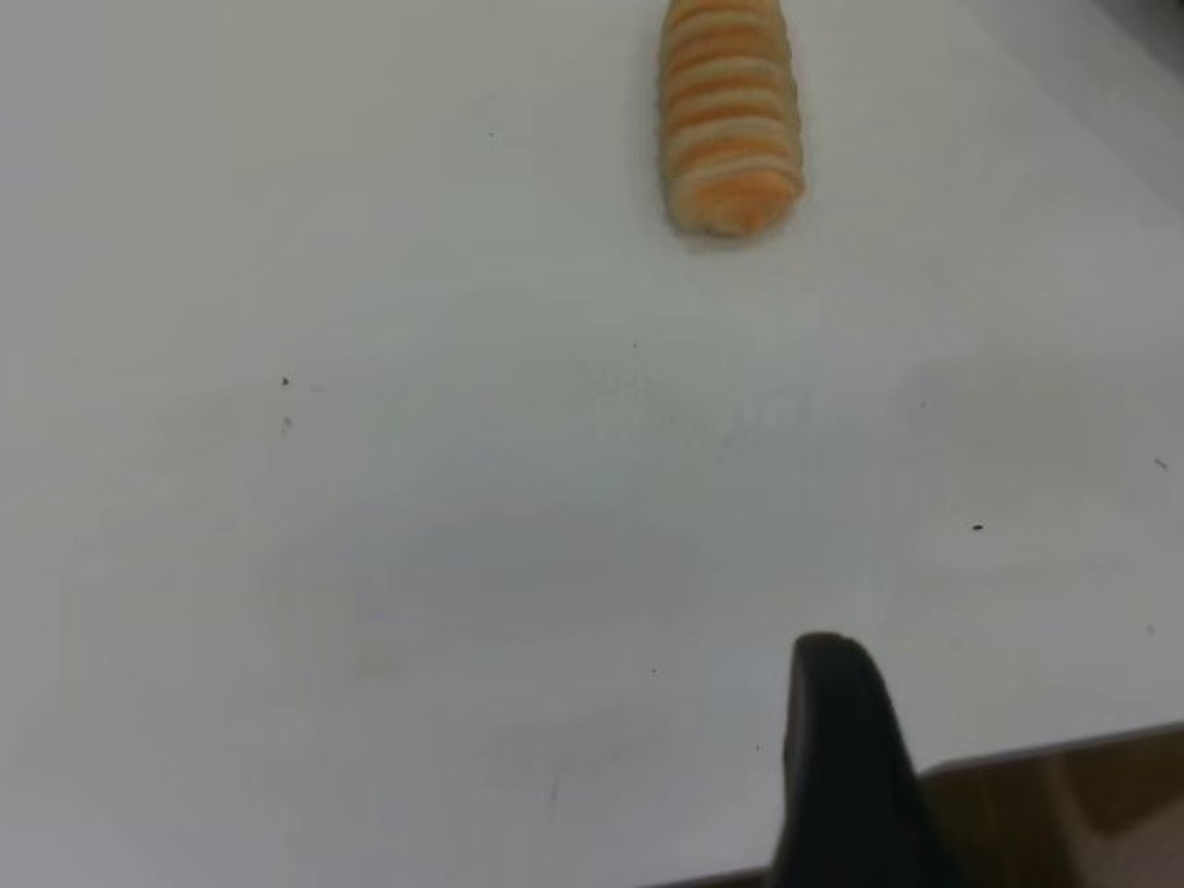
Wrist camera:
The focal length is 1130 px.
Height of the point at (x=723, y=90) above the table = 3.8 cm
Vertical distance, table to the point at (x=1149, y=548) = 0.0 cm
